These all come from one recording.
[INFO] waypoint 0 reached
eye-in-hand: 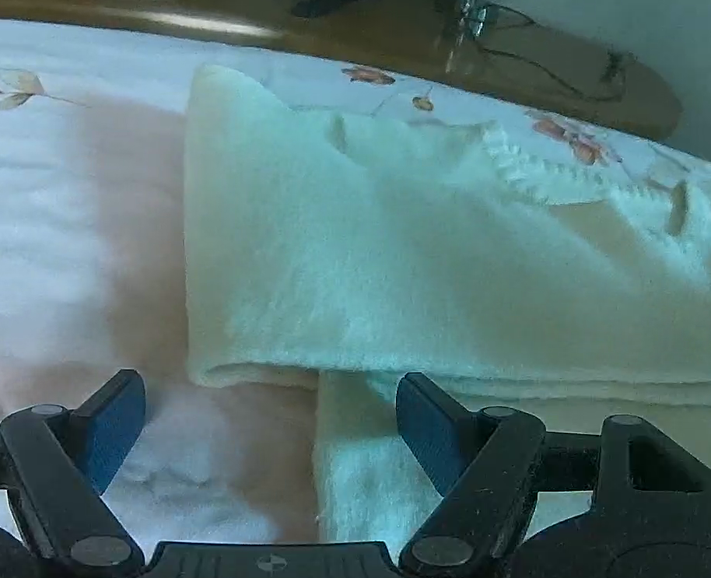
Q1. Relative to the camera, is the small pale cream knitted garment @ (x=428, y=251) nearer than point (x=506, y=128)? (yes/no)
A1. yes

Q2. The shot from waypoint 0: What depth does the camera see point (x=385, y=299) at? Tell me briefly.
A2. Point (x=385, y=299) sits about 16.8cm away.

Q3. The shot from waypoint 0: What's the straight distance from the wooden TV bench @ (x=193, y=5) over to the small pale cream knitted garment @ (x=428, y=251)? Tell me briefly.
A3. Around 64.5cm, point to point.

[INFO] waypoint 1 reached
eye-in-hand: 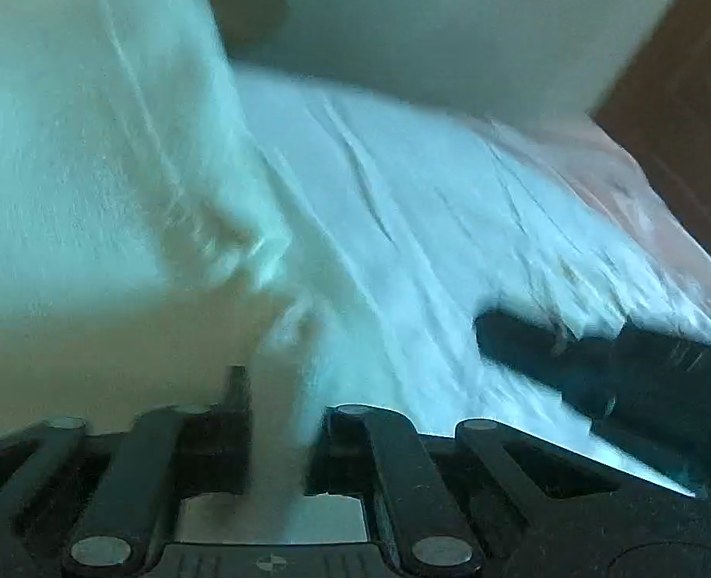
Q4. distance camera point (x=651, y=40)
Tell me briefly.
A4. I'd say 159.4cm.

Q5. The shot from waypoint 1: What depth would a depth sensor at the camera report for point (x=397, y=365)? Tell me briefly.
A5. Looks like 28.3cm.

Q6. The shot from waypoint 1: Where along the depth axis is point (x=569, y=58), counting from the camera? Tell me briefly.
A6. About 157.5cm.

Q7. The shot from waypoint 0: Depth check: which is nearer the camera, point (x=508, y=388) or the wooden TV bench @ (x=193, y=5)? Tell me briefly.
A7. That's point (x=508, y=388).

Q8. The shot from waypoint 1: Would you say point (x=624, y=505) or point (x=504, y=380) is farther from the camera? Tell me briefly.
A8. Point (x=504, y=380) is farther.

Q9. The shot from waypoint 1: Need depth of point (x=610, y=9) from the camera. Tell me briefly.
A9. Looks like 147.7cm.

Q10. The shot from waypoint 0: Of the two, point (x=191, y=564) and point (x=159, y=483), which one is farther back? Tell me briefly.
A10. Point (x=159, y=483) is deeper.

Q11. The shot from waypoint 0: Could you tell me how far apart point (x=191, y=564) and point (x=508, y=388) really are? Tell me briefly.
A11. Roughly 12.2cm in a straight line.

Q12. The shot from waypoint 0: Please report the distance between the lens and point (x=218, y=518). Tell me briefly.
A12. About 12.5cm.

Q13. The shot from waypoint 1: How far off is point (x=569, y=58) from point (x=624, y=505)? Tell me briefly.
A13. They're about 177.2cm apart.

